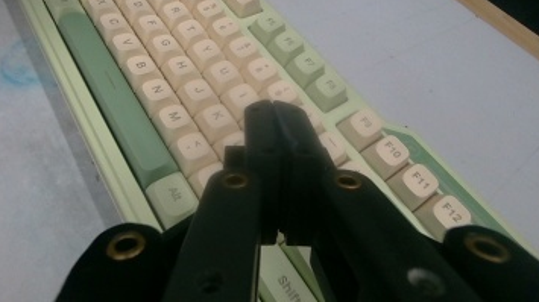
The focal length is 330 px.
(1) With the gripper camera view in mind, would the spacebar @ (148, 158) be wider than 1.2 in?
(a) Yes
(b) No
Solution: b
(2) Would moving the keyboard @ (170, 47) left or right bring it to the horizontal centre of the image?
(a) left
(b) right
Solution: b
(3) With respect to the picture, does the keyboard @ (170, 47) head down or up to reach the spacebar @ (148, 158)?
(a) up
(b) down
Solution: b
